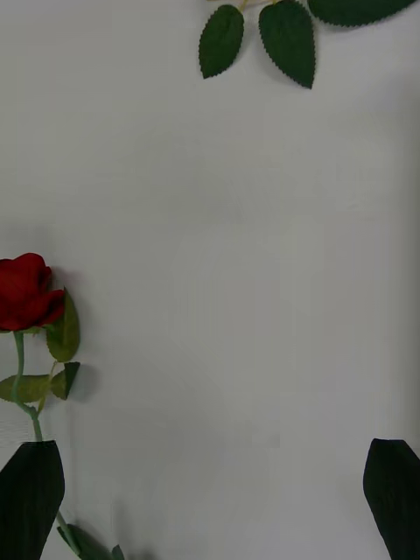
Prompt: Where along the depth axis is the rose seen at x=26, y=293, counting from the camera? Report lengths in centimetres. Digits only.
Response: 28.4

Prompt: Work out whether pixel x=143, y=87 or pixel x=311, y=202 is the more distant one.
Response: pixel x=143, y=87

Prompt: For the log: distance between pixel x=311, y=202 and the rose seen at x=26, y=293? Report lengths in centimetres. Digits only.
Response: 23.5

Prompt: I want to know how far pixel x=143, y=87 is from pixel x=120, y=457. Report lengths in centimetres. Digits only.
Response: 33.3

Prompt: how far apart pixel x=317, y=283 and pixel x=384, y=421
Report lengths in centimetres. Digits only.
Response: 10.0

